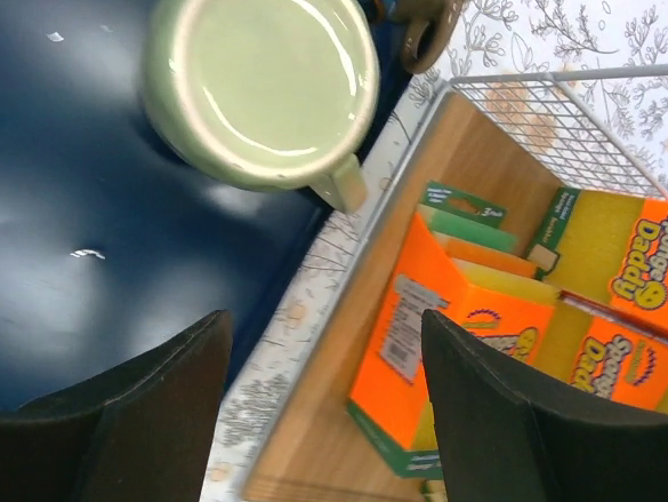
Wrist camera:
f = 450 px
Input: Depth of the surface at (x=125, y=57) minus depth of the surface at (x=365, y=124)?
[A] 292 millimetres
[B] 145 millimetres
[C] 73 millimetres
[D] 36 millimetres
Output: D
Input: distance camera the surface at (x=186, y=14)
[A] 67 millimetres
[B] 136 millimetres
Output: B
Input: which one closer to camera, the surface at (x=297, y=167) or the surface at (x=448, y=349)?
[A] the surface at (x=297, y=167)
[B] the surface at (x=448, y=349)
Output: B
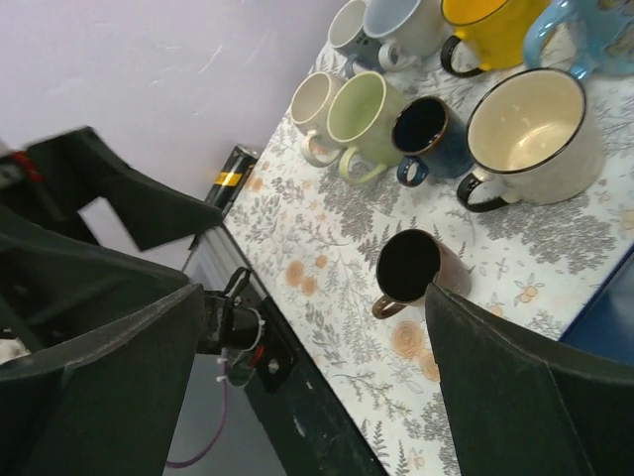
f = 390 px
Input: Depth of the surface at (x=359, y=42) minus depth of the surface at (x=487, y=97)?
[A] 90 millimetres
[B] 163 millimetres
Output: B
Input: distance camera the surface at (x=261, y=306)
[A] 610 millimetres
[B] 411 millimetres
Output: A
Input: which one closer to camera, the surface at (x=162, y=101) or the surface at (x=385, y=284)?
[A] the surface at (x=162, y=101)
[B] the surface at (x=385, y=284)
Output: B
